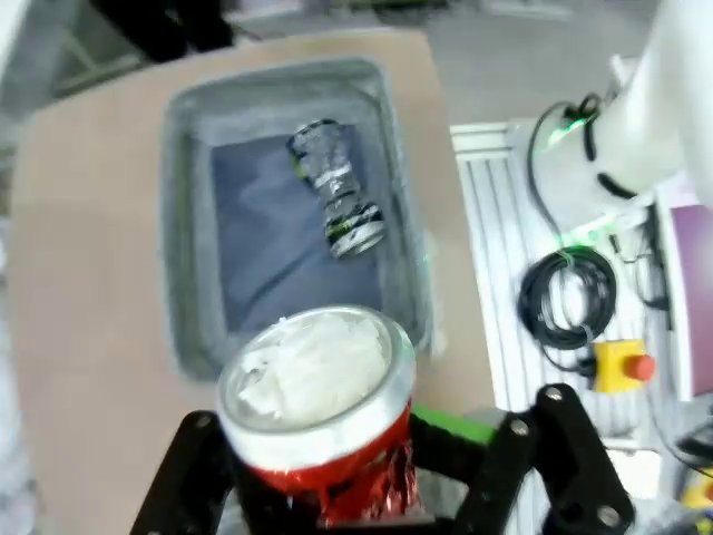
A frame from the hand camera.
Range to the crushed red metal can?

8.8 cm

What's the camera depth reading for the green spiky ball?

I don't see the green spiky ball anywhere in the frame.

Looking at this photo, would you say the spot at pixel (328, 477) is nearer to the camera than the spot at pixel (587, 217)? Return a boolean.

true

